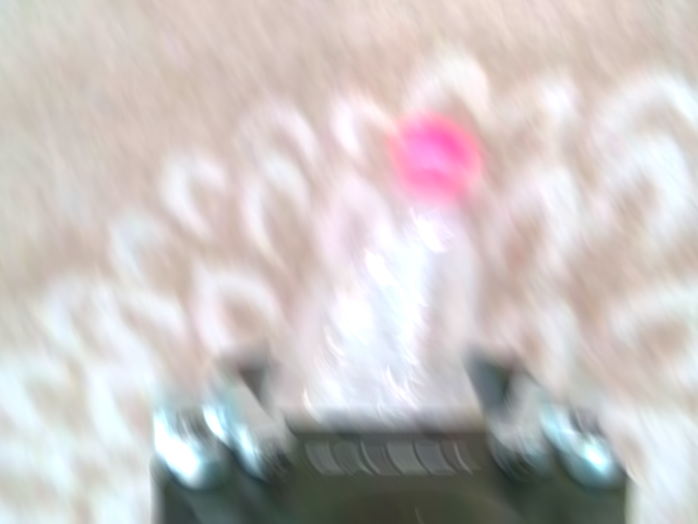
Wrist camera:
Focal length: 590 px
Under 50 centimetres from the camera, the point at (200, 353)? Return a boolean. True
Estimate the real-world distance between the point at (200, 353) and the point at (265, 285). 4 centimetres
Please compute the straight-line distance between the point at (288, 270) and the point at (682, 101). 19 centimetres
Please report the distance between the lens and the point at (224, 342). 27 centimetres
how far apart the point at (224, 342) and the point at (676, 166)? 21 centimetres
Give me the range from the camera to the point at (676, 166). 25 centimetres
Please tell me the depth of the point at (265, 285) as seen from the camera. 28 centimetres
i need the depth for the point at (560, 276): 24 centimetres
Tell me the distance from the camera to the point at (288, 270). 28 centimetres
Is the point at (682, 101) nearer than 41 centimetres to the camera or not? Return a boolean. True
